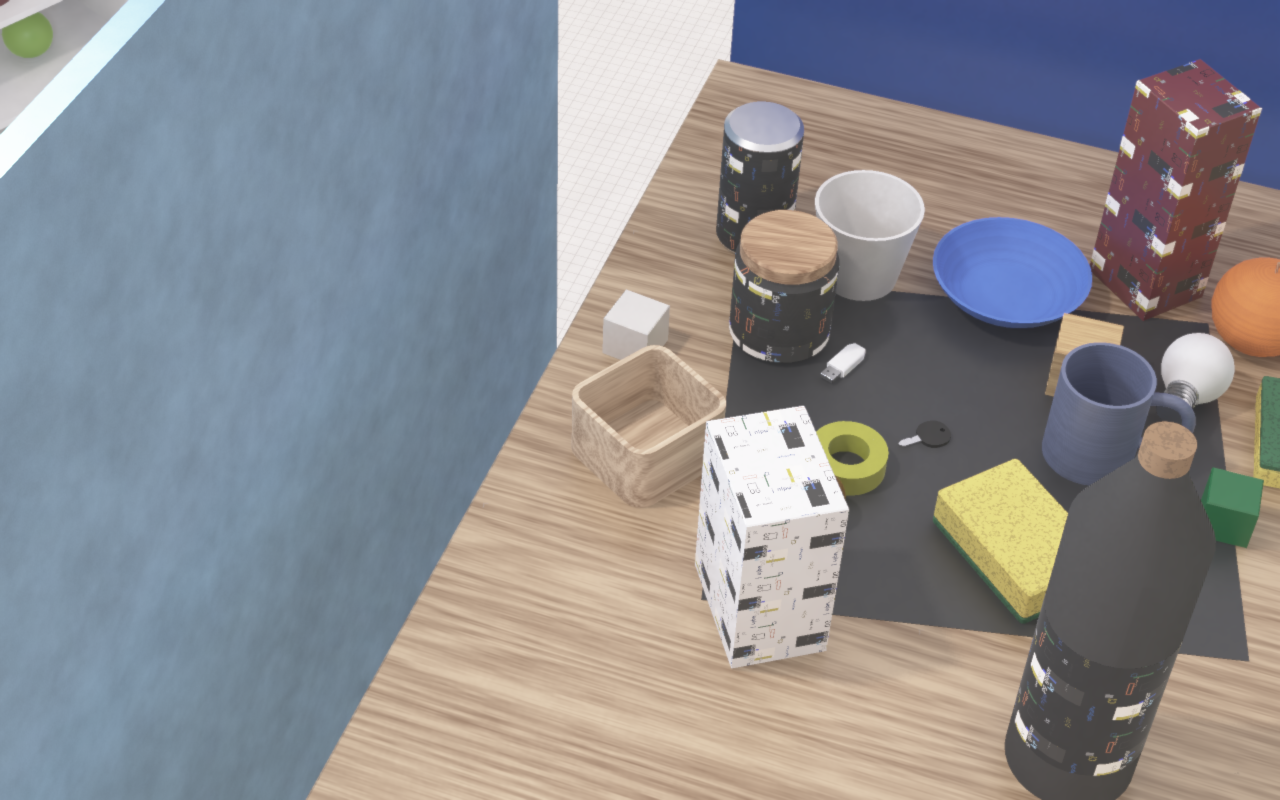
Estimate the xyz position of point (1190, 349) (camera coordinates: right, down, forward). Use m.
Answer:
(0.432, -0.040, 1.568)

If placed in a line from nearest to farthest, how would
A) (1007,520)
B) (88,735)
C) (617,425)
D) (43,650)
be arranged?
(43,650), (88,735), (1007,520), (617,425)

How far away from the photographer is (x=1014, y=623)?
4.716 ft

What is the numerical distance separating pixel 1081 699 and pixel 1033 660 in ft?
0.143

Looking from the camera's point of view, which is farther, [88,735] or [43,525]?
[88,735]

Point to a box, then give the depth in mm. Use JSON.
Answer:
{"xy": [769, 535], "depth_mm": 1304}

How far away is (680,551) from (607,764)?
0.195 meters

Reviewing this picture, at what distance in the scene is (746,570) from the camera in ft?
4.346

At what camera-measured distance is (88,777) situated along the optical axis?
4.543 ft

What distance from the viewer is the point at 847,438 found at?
1541 mm

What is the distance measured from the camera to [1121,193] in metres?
1.634

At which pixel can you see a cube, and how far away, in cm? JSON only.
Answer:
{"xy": [1232, 505], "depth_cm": 147.3}

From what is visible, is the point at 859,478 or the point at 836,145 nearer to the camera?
the point at 859,478

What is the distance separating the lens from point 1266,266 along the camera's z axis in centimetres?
160.7

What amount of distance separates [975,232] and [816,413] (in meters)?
0.247

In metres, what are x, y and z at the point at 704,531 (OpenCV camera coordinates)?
(0.046, 0.093, 1.417)

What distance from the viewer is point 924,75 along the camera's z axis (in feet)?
6.374

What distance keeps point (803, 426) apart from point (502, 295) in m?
0.719

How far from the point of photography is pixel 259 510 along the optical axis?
1.554 meters
